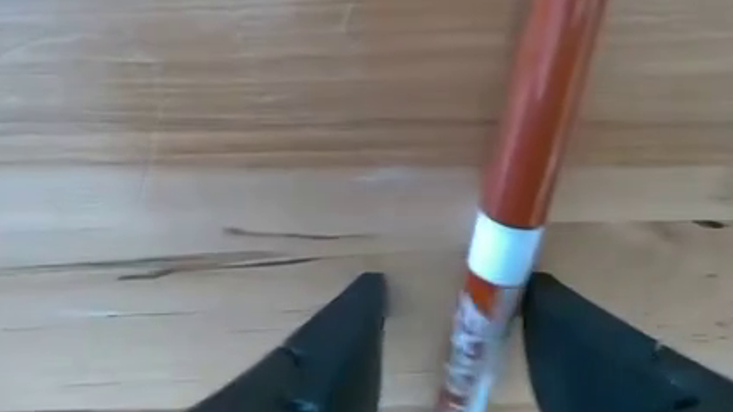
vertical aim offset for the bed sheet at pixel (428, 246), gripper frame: No bed sheet in view
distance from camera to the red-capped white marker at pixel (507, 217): 8.8 cm
